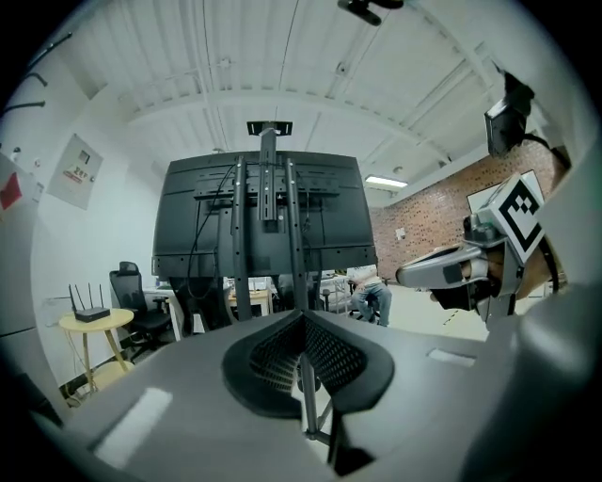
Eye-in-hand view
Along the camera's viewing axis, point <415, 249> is 3.17 meters out.
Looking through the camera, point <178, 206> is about 0.57 meters away.
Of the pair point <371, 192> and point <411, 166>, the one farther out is point <371, 192>.
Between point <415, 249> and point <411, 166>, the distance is 2.08 meters.
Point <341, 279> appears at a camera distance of 2.26 meters.
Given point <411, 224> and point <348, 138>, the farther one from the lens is point <411, 224>.
